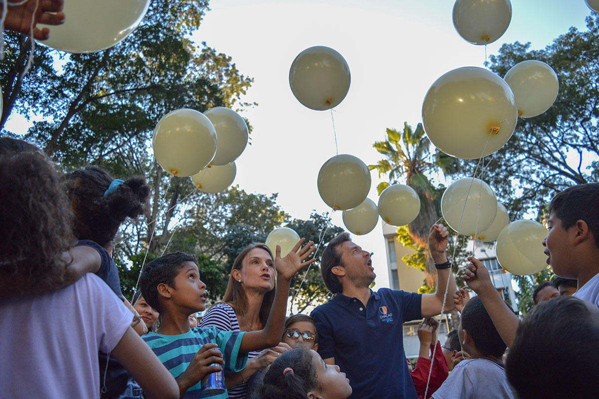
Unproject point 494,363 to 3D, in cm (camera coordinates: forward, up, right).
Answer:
(225, -85, 101)

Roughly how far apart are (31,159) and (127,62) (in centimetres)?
1220

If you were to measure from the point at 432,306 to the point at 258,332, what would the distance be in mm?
1465

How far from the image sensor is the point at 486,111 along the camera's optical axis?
9.37 feet

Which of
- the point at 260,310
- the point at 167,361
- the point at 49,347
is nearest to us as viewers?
the point at 49,347

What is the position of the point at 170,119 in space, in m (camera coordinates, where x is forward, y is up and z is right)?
(3.87, 0.71, -1.14)

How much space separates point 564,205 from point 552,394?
45.7 inches

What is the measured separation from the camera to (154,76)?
12547 millimetres

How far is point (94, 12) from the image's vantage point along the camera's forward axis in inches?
83.9

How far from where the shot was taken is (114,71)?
12.0 metres

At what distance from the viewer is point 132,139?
44.1ft

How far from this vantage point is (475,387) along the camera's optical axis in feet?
7.07

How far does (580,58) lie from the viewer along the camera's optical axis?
13.2 meters

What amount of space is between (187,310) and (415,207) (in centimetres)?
319

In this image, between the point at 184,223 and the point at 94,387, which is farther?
the point at 184,223

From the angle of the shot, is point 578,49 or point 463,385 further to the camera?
point 578,49

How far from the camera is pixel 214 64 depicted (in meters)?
14.1

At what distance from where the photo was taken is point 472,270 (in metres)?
2.18

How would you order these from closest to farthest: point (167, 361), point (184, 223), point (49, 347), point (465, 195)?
1. point (49, 347)
2. point (167, 361)
3. point (465, 195)
4. point (184, 223)

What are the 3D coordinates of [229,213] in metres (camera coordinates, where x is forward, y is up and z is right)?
(17.53, -0.57, -2.82)

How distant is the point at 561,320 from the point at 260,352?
2020mm

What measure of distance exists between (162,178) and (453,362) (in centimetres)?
1345
